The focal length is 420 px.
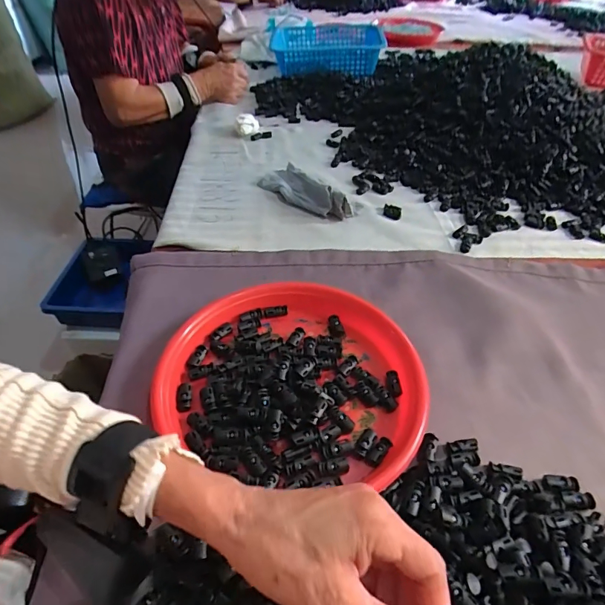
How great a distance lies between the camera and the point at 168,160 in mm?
1075

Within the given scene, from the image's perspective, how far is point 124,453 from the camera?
0.237 m

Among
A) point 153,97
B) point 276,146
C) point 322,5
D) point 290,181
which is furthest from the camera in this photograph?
point 322,5

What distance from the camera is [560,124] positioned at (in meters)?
0.742

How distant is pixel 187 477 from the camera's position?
23.1 centimetres

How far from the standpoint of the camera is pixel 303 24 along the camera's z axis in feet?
4.030

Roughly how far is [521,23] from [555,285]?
5.823 ft

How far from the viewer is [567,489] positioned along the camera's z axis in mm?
358

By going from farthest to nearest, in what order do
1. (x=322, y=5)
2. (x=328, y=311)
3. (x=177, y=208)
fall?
(x=322, y=5), (x=177, y=208), (x=328, y=311)

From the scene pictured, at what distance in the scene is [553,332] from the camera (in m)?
0.481

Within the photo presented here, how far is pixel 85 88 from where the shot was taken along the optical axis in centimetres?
90.8

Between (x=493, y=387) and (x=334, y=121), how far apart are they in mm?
706

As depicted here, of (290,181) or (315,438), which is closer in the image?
(315,438)

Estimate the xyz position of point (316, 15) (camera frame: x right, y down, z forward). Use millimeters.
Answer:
(58, -1204, 1764)

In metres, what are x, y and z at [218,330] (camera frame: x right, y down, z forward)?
(-0.094, 0.031, 0.469)

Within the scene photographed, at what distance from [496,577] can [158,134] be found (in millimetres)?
1035

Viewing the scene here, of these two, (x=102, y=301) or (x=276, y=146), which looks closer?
(x=276, y=146)

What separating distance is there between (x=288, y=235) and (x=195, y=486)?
43.4 cm

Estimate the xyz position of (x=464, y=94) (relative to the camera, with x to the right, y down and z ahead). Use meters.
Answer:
(0.309, -0.397, 0.800)

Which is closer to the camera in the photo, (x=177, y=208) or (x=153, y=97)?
(x=177, y=208)

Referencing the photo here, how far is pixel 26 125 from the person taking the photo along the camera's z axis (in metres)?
2.054

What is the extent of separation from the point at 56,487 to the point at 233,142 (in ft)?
2.375

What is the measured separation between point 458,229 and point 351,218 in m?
0.163
